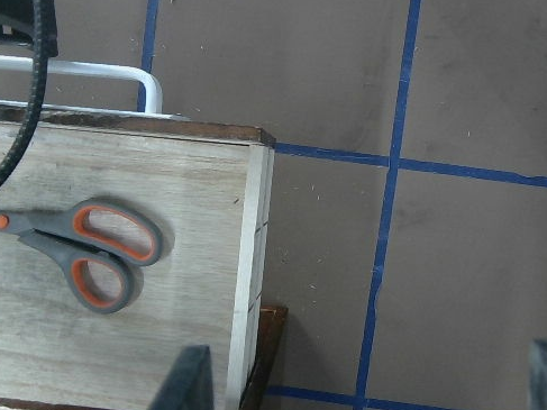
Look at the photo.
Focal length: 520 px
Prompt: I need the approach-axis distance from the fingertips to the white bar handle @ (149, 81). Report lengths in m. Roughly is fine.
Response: 0.20 metres

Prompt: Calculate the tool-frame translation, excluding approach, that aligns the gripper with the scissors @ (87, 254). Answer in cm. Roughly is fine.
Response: 19 centimetres left, 3 centimetres down

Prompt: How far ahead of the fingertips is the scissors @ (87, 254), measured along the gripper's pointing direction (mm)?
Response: 207 millimetres

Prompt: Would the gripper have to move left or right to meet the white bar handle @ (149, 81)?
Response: left

